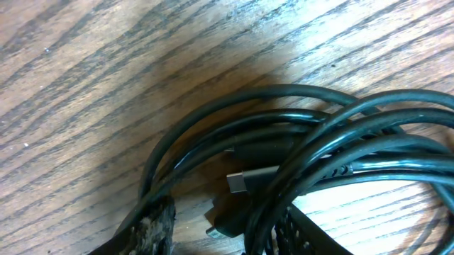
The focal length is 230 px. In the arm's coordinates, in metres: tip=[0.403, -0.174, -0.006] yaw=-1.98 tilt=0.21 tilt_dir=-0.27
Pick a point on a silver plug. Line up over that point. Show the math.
Silver plug: at (245, 180)
Spot straight below the gripper: (225, 209)
Offset right in the image ≈ 0.008 m
Offset up in the image ≈ 0.015 m
Image right, in the arm's axes = (cos(yaw), sin(yaw)) = (cos(-1.98), sin(-1.98)) = (-0.398, -0.917)
Image up, in the arm's axes = (-sin(yaw), cos(yaw)) = (0.917, -0.398)
Move = offset right × image right + offset up × image up = 0.008 × (-0.398, -0.917) + 0.015 × (0.917, -0.398) = (0.011, -0.013) m
New position = tip + move = (0.403, -0.174) + (0.011, -0.013) = (0.414, -0.187) m
Distance to move = √(0.011² + (-0.013)²) = 0.017 m
Lined up already (within 0.02 m)? 0.017 < 0.02, so yes
